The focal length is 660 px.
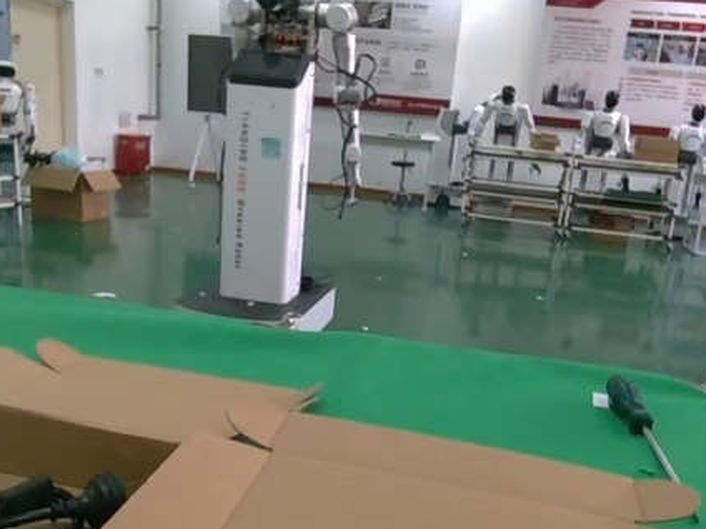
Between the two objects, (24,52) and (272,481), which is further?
(24,52)

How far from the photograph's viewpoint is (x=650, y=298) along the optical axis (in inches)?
167.29

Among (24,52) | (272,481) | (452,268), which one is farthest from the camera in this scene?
(24,52)

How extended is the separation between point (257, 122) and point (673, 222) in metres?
4.732

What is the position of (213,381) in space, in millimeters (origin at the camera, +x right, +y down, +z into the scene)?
(-140, 119, 654)

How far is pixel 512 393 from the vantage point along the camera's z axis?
0.686 m

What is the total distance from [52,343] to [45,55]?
6189mm

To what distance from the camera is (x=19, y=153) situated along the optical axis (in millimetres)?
5250

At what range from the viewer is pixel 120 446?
44.5cm

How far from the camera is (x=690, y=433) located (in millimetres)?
619

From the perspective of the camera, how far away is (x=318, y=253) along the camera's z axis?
4640 mm

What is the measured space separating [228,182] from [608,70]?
4948 millimetres

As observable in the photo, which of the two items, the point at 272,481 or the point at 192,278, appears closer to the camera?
the point at 272,481

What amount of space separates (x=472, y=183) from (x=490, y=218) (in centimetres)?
40.1

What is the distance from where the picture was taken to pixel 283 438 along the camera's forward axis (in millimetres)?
437

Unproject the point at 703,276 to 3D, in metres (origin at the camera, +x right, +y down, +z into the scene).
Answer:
(2.699, 0.096, 4.931)

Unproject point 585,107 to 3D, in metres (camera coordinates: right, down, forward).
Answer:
(2.245, -1.511, 6.359)

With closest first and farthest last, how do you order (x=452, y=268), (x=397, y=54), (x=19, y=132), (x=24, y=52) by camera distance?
(x=452, y=268) < (x=19, y=132) < (x=24, y=52) < (x=397, y=54)

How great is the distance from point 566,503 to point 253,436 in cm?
20.5

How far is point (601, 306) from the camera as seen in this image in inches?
155.95

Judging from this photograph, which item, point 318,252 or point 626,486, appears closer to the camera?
point 626,486

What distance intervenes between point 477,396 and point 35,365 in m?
0.440

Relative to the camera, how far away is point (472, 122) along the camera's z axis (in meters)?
6.432
